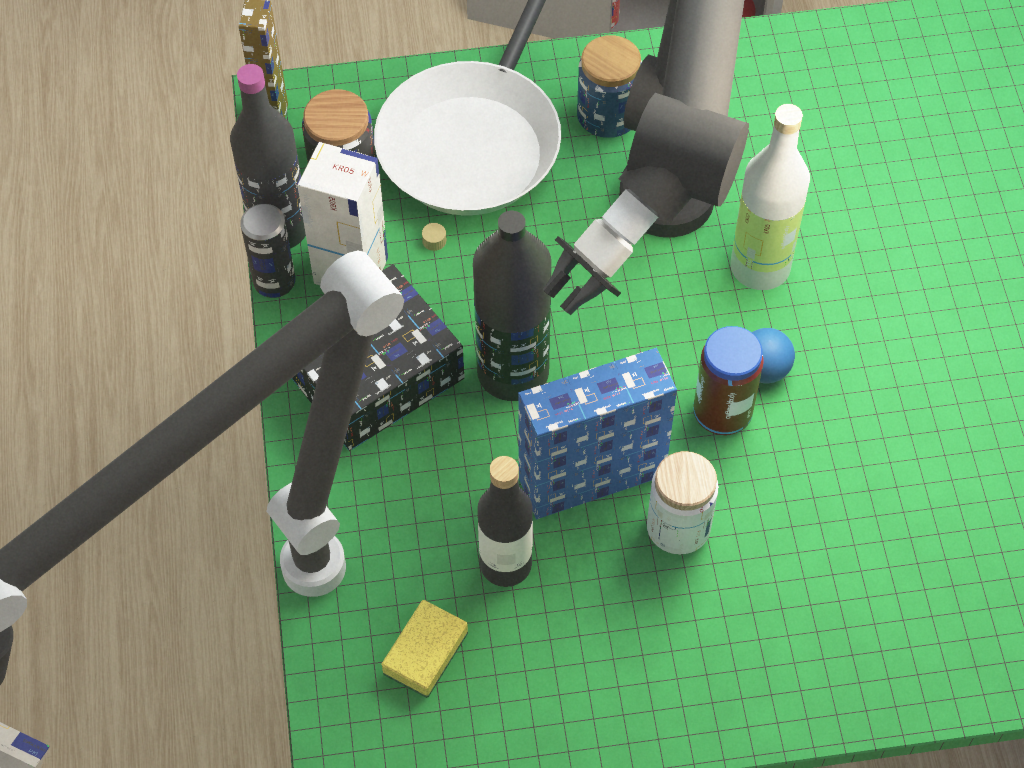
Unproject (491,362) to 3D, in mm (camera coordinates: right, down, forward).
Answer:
(-24, -25, 2270)

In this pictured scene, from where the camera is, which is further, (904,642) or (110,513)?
(904,642)

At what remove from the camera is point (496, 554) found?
213.9 cm

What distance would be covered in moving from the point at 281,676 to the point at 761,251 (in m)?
1.209

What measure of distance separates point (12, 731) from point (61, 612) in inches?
48.05

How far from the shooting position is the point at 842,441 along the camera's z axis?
230.2cm

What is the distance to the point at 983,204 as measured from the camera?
97.48 inches

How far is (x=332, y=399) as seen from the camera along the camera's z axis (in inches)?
75.87

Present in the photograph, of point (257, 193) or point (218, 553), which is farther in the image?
point (218, 553)

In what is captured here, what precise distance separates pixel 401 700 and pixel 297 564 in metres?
0.192

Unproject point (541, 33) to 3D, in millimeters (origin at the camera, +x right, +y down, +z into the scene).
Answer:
(58, -686, 3788)

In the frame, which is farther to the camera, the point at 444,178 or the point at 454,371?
the point at 444,178

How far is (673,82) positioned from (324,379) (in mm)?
484

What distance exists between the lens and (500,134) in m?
2.532

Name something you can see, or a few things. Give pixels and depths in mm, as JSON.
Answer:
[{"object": "bottle", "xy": [512, 309], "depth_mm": 2156}, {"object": "can", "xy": [268, 250], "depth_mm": 2316}]

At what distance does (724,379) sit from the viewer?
2.200 m

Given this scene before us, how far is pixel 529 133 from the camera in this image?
2.533 metres

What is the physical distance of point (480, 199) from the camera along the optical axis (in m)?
2.479
